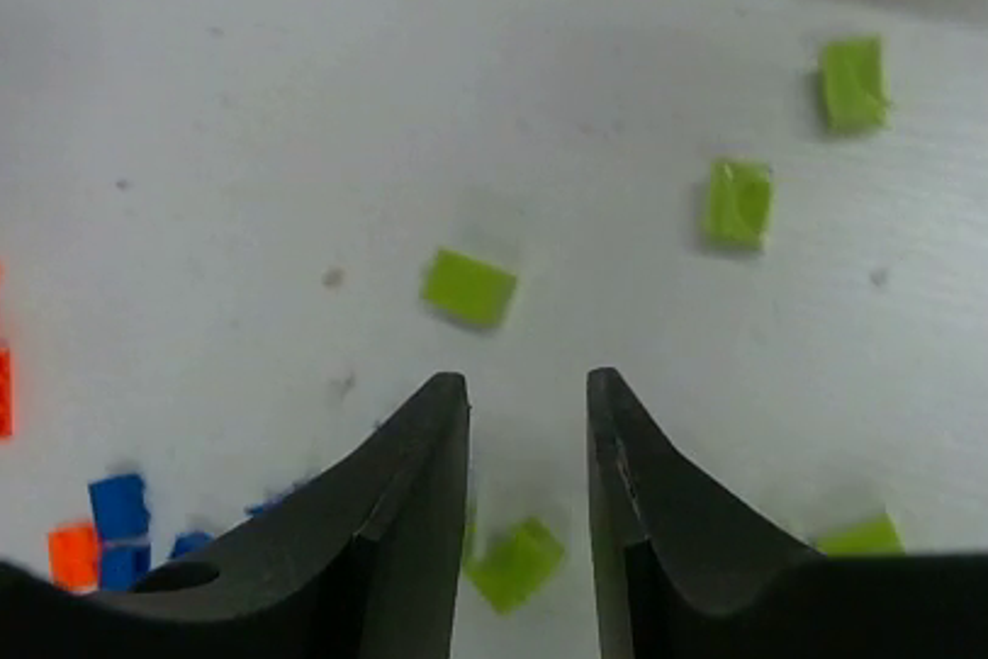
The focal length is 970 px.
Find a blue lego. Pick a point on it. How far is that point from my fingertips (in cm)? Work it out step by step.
Where the fingertips would meet: pixel (525, 391), depth ≈ 14.9 cm
Blue lego: pixel (120, 509), depth ≈ 24.1 cm
Ahead = object depth − fingertip depth = 24.1 − 14.9 = 9.2 cm
Right of the fingertips ≈ -10.6 cm
Down from the fingertips ≈ 4.2 cm
Distance = √(ahead² + right² + down²) = √(9.2² + (-10.6)² + 4.2²) = 14.7 cm
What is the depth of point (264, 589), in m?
0.069
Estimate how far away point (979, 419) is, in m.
0.200
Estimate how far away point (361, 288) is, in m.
0.239
